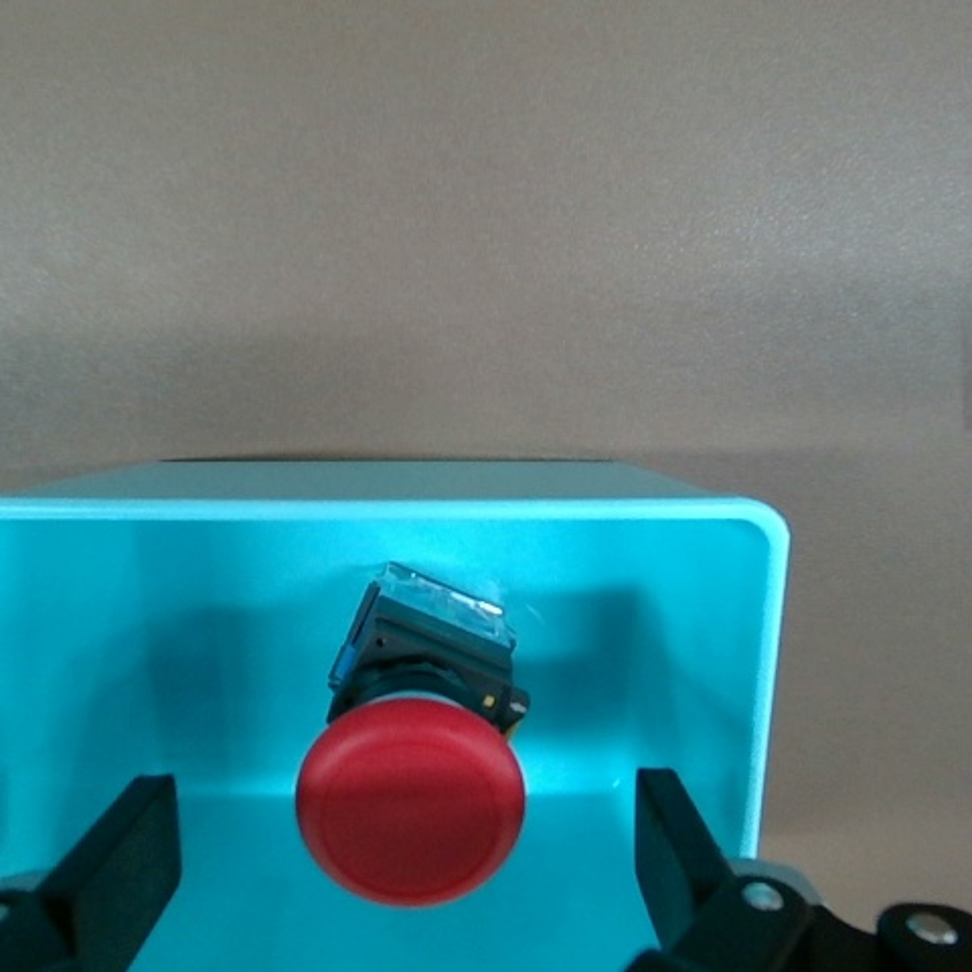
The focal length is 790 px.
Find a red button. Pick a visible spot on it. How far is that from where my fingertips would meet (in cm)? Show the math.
Where the fingertips would meet: at (410, 791), depth ≈ 16.4 cm
Red button: at (410, 790), depth ≈ 12.5 cm
Ahead = object depth − fingertip depth = 12.5 − 16.4 = -3.9 cm
Right of the fingertips ≈ 0.2 cm
Down from the fingertips ≈ -1.5 cm
Distance = √(ahead² + right² + down²) = √((-3.9)² + 0.2² + (-1.5)²) = 4.2 cm
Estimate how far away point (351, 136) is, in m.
0.177
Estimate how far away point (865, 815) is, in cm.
21.9
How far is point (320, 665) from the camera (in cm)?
20.5
